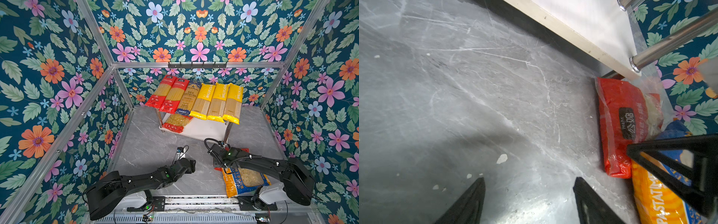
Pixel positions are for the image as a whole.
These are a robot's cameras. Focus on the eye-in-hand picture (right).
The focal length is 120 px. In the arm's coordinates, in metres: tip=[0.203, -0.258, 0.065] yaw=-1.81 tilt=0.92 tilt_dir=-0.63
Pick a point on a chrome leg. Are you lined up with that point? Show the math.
Chrome leg: pixel (673, 40)
Going straight down, the gripper lands at: (507, 178)
Gap right in the picture: about 0.193 m
Gap up in the picture: about 0.166 m
Picture right, in the arm's axes = (cos(yaw), sin(yaw)) = (cos(-1.81), sin(-1.81)) = (-0.237, -0.972)
Picture up, in the arm's axes = (-sin(yaw), cos(yaw)) = (0.972, -0.237)
Move = gap right * picture right + gap up * picture up = 0.193 * (-0.237, -0.972) + 0.166 * (0.972, -0.237) = (0.116, -0.227) m
Goal = tip + move = (0.203, -0.258) + (0.116, -0.227) = (0.319, -0.485) m
Length of the move = sqrt(0.116^2 + (-0.227)^2) = 0.255 m
Lined up (within 0.02 m)? 0.255 >= 0.02, so no
